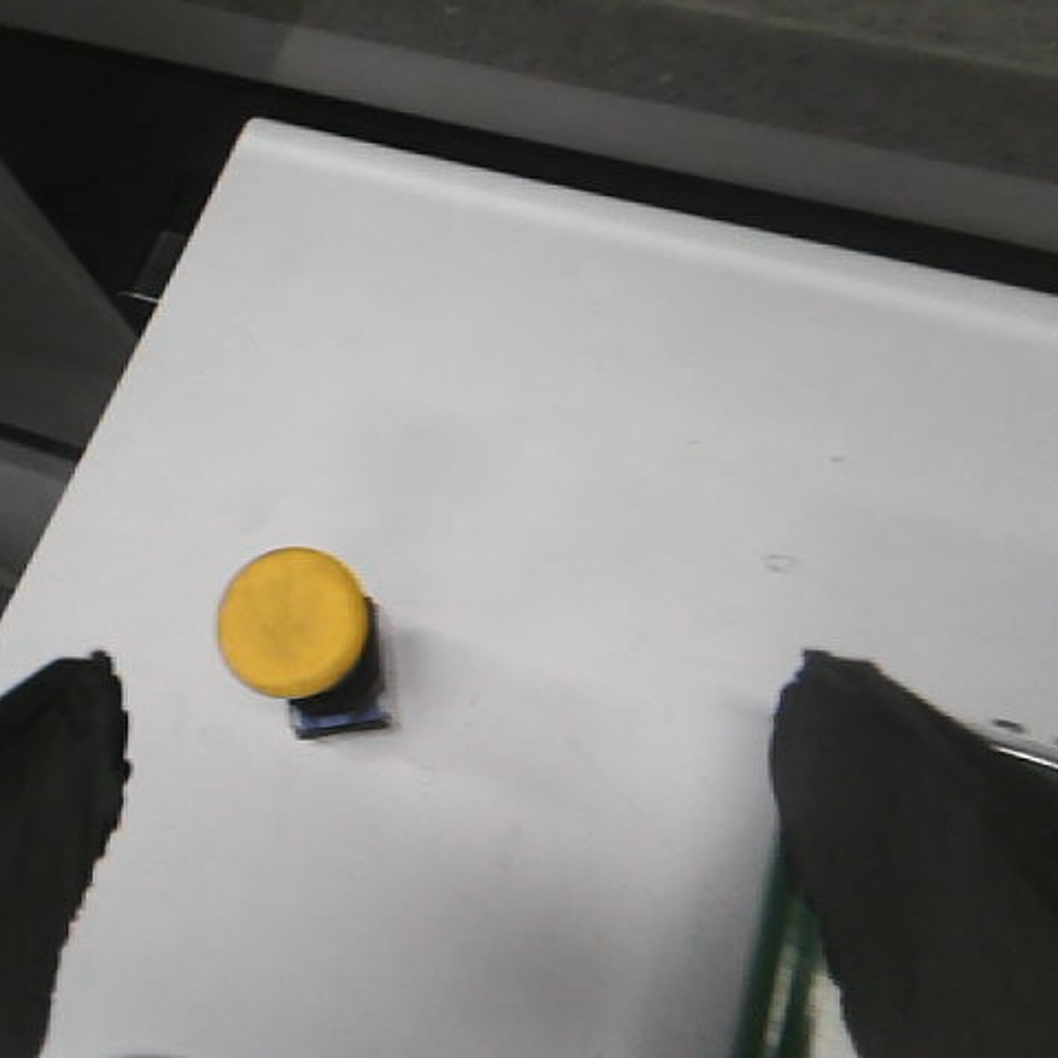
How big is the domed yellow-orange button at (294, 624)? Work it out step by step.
Physical size ≈ 3.7 cm
Edges: (294, 547), (294, 697)
Apparent size = 697 − 547 = 150 px
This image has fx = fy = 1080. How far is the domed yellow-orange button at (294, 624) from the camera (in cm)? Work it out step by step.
Distance from the camera = focal length × physical size ÷ apparent size = 1080 × 3.7 ÷ 150 = 26.6 cm
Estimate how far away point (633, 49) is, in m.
0.320
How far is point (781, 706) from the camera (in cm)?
11.7
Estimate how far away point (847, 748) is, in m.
0.101
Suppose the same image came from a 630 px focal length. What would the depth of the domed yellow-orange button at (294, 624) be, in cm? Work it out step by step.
Distance from the camera = focal length × physical size ÷ apparent size = 630 × 3.7 ÷ 150 = 15.5 cm
